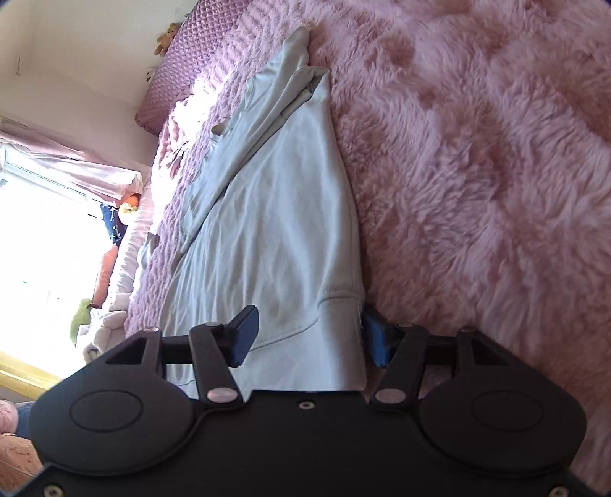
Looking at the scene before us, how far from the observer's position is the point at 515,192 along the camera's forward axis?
8.3cm

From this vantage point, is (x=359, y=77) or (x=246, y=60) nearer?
(x=359, y=77)

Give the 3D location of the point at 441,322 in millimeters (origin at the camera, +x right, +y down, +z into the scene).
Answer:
(55, 32, 104)

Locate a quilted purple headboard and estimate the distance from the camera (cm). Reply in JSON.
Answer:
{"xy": [183, 65], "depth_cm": 165.7}

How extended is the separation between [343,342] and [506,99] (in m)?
0.137

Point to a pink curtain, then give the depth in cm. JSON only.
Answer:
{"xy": [68, 160], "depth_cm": 135.4}

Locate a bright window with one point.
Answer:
(42, 244)

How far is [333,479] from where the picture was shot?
36 mm

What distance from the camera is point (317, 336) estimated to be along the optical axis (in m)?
0.158

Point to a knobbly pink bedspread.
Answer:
(198, 160)

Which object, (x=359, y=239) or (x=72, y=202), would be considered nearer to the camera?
(x=359, y=239)

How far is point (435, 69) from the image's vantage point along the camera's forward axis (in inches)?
5.19

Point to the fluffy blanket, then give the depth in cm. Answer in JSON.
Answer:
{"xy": [477, 172], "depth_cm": 10.1}

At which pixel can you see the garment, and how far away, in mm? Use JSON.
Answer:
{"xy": [275, 214], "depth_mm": 239}

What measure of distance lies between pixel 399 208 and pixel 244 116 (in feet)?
1.410

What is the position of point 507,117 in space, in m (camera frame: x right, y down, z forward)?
(0.086, -0.055, 0.090)

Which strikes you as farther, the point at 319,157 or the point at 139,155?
the point at 139,155

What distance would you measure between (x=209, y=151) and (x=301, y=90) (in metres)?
0.432

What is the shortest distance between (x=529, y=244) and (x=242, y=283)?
225mm

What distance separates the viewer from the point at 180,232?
59.5 cm

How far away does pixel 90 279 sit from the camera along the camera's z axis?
1.683 metres

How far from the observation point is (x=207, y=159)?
2.090 ft

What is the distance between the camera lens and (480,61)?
104mm
